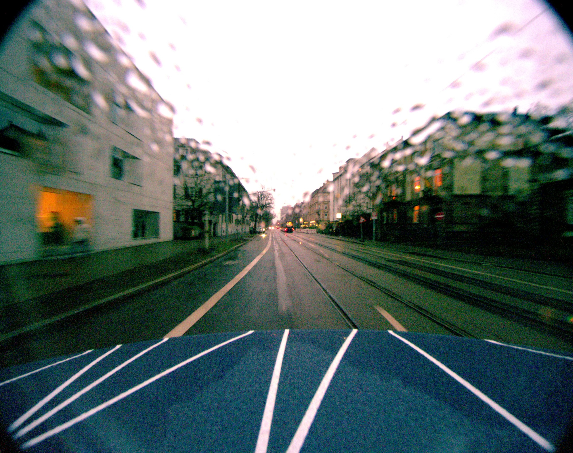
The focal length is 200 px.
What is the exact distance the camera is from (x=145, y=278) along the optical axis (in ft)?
21.3

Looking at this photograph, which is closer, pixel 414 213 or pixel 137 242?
pixel 137 242

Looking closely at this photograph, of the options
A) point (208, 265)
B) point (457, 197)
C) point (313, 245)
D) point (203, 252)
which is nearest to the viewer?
point (208, 265)

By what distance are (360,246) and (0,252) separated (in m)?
20.4

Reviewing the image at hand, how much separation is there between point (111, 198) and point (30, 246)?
15.2 feet

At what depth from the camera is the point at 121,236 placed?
1272cm

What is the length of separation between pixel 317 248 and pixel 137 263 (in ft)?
37.5

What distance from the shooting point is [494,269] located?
28.1 ft

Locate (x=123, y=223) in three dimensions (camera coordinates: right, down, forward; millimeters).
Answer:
(-10467, -334, 12849)

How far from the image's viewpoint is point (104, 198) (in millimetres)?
11365

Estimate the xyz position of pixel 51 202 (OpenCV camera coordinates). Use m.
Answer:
(-12.37, -1.35, 10.53)

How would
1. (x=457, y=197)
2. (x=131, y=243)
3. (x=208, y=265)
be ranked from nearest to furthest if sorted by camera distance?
1. (x=208, y=265)
2. (x=131, y=243)
3. (x=457, y=197)

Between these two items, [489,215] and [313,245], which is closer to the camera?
[313,245]

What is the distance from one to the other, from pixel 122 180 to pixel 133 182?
1.30 metres

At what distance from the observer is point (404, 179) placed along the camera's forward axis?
27.5 meters

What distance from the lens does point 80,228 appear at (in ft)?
28.7

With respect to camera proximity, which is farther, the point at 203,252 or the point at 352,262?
the point at 203,252

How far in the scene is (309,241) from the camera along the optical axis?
23.8m

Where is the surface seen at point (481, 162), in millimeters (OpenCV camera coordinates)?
(20241, -6882, 20987)

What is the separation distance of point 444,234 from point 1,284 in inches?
1132

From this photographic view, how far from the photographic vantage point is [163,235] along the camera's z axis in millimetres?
17360

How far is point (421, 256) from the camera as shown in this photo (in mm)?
13043

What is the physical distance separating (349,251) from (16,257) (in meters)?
15.7
